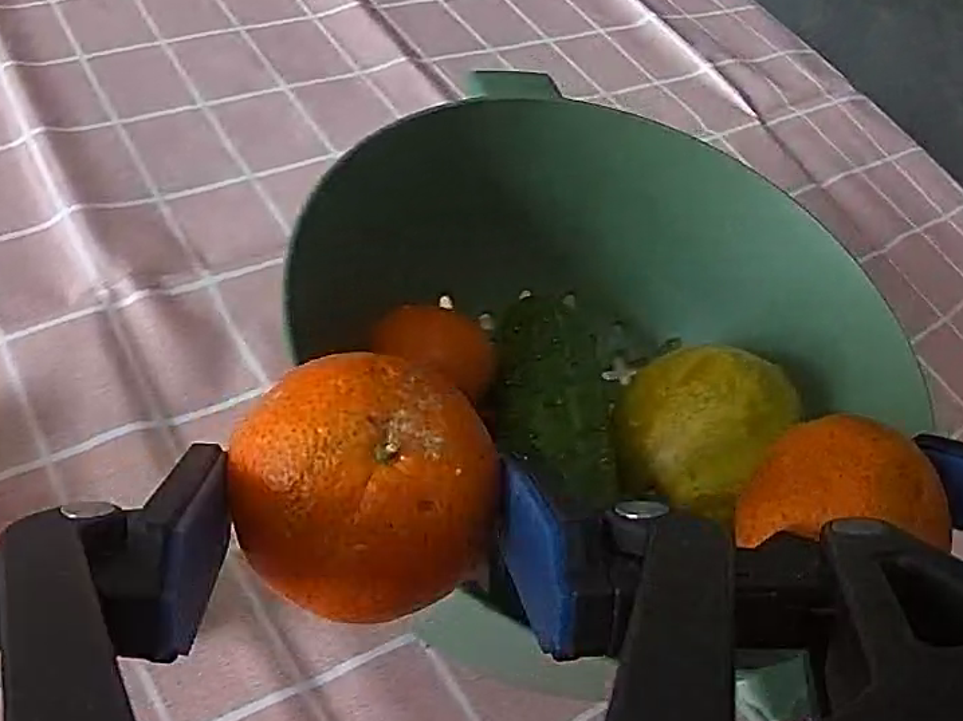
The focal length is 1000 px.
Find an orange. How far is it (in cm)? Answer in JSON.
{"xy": [365, 464], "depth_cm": 13.8}
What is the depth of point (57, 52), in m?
0.423
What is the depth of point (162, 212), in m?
0.368
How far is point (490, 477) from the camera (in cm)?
14.4
